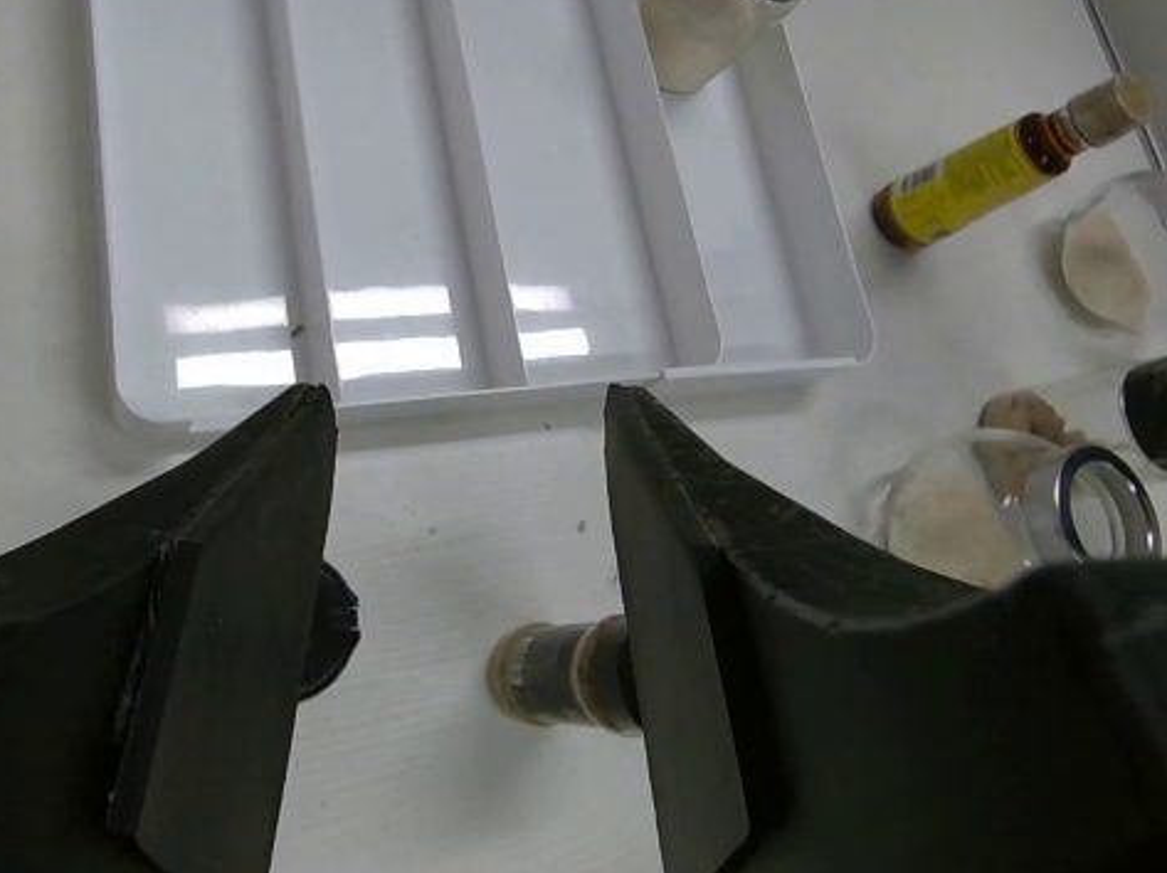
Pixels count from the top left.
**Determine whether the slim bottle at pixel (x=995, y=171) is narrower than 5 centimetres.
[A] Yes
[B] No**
A

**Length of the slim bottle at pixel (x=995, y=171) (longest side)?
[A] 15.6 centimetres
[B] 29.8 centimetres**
A

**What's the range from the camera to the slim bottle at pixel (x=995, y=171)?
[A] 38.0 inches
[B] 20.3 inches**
B

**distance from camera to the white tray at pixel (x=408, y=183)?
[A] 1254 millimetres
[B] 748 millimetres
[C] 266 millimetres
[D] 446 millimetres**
D

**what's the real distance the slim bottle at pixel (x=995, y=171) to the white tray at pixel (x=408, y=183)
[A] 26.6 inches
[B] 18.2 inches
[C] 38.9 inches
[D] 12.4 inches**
D

